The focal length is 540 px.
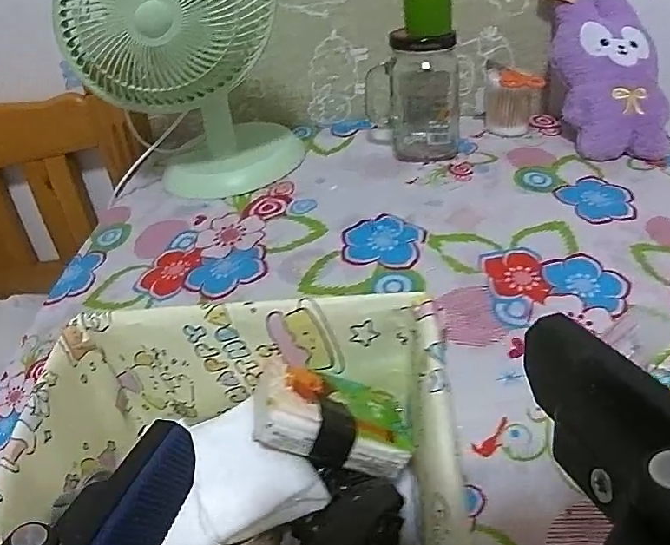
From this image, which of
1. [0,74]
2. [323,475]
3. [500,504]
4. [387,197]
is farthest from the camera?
[0,74]

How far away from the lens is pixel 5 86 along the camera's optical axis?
0.678 m

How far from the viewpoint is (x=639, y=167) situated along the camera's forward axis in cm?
52.5

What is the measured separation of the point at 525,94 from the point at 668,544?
61.1 centimetres

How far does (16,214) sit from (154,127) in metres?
0.326

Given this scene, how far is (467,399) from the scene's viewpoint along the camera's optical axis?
31.7 centimetres

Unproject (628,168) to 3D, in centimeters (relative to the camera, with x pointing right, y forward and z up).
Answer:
(32.4, 52.4, 11.8)

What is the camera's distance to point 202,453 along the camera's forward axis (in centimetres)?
23.9

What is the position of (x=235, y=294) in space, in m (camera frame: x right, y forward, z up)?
(-0.081, 0.432, -0.018)

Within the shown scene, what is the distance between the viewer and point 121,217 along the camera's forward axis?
56.7 centimetres

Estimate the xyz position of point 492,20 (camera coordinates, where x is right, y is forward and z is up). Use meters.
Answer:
(0.192, 0.605, 0.323)

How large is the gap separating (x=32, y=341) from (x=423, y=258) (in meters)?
0.350

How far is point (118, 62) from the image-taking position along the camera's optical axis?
0.438 m

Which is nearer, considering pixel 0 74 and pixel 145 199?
pixel 145 199

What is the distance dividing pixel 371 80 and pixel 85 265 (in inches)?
16.49

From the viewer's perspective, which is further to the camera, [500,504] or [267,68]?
[267,68]

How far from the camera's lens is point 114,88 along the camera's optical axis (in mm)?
465

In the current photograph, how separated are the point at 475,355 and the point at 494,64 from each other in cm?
45.2

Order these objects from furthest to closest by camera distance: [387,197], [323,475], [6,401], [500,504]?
[387,197]
[6,401]
[500,504]
[323,475]

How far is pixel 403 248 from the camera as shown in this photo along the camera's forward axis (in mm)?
453

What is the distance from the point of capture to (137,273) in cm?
47.6

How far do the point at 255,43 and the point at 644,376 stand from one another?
47.3 centimetres
